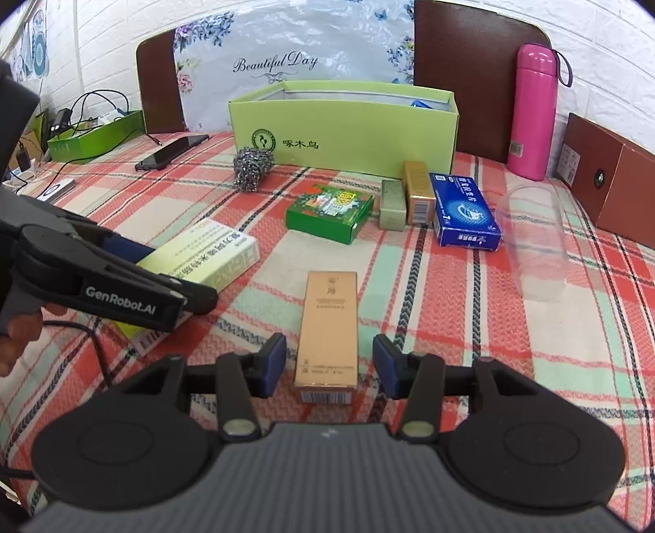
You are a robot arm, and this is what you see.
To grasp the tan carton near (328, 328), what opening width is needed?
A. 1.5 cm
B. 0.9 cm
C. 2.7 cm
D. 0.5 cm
C
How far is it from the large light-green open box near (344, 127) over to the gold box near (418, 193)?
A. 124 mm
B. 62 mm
A
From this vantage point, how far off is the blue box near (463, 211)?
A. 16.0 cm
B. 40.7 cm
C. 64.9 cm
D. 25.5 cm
D
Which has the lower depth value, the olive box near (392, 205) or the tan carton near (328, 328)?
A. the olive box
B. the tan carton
B
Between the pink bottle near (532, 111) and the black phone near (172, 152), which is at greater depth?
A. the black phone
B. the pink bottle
A
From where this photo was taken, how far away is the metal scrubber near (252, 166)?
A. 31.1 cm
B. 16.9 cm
A
